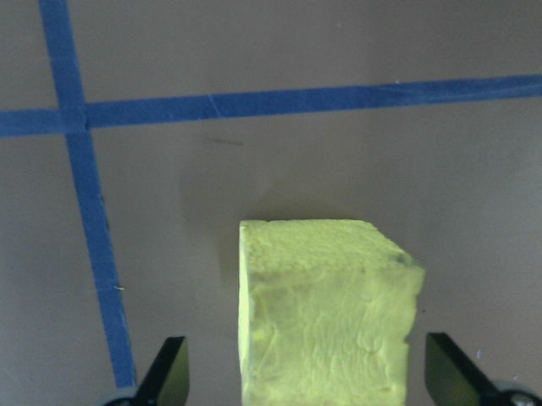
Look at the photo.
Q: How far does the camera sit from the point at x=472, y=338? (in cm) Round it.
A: Approximately 21cm.
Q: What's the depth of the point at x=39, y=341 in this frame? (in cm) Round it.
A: 18cm.
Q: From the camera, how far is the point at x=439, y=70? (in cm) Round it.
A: Its depth is about 17cm.
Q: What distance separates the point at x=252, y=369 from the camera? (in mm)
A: Its depth is about 131mm.
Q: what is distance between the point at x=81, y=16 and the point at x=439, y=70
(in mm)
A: Straight line: 150mm.
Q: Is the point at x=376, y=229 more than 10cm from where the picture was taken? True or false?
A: True
